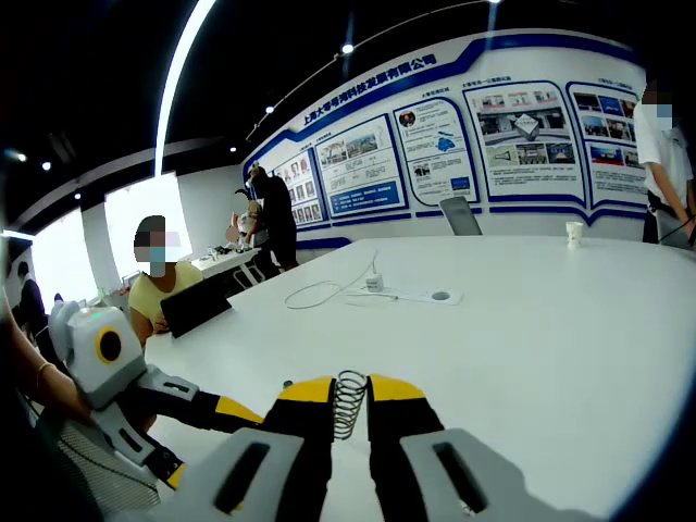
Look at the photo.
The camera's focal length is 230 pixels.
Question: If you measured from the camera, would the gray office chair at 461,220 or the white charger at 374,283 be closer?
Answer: the white charger

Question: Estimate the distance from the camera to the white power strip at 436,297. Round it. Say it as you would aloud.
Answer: forty-seven centimetres

